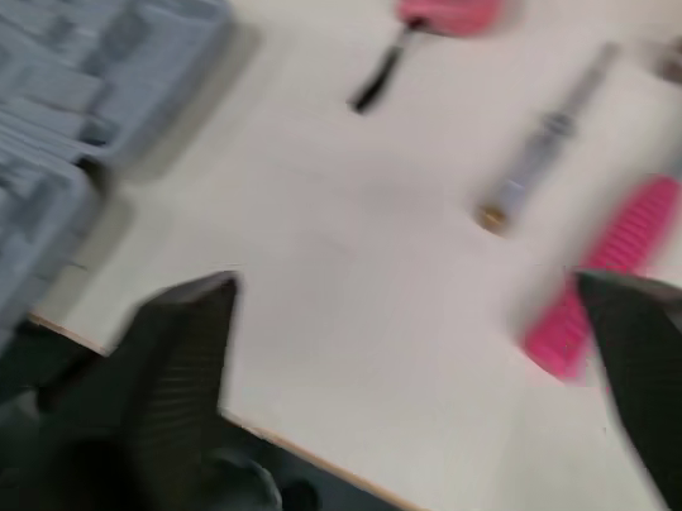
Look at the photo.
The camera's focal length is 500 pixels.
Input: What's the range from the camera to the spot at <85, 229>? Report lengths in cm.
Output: Around 24.7 centimeters.
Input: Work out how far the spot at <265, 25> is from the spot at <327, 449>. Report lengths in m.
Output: roughly 0.243 meters
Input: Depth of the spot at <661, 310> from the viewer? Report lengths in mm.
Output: 71 millimeters, roughly.
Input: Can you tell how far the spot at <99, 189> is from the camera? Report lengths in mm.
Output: Maybe 265 millimeters.
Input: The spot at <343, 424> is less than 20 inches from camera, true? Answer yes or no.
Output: Yes.
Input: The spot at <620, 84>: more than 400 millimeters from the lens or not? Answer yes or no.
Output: No.
